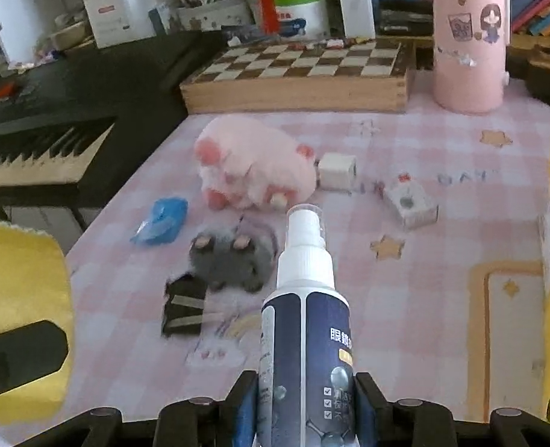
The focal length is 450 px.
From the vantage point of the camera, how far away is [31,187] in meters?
0.539

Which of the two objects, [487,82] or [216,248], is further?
[487,82]

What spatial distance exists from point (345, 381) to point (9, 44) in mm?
1094

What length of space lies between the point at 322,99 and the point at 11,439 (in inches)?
17.97

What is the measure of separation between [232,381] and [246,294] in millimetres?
71

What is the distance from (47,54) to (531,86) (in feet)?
3.209

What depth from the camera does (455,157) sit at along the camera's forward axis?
404 mm

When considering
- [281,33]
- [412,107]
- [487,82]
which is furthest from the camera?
[281,33]

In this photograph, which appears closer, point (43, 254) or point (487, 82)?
point (43, 254)

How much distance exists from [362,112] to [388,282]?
0.846 ft

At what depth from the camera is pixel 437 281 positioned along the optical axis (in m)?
0.296

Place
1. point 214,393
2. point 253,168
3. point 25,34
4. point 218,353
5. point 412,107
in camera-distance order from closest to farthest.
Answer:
point 214,393 → point 218,353 → point 253,168 → point 412,107 → point 25,34

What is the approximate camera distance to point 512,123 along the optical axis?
1.432 ft

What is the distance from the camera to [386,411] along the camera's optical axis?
93 mm

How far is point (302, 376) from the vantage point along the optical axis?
118 mm

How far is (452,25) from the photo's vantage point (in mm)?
415

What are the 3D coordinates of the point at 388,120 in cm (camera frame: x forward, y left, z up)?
(47.7, -12.2, 11.5)

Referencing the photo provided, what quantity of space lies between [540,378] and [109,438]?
0.802 feet

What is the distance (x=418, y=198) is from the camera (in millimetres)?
343

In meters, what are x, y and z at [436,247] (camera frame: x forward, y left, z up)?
(0.320, -0.120, -0.016)

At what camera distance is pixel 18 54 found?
0.899 m

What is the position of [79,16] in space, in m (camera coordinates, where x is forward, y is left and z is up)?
(0.890, 0.449, 0.484)

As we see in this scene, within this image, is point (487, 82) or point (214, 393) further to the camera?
point (487, 82)
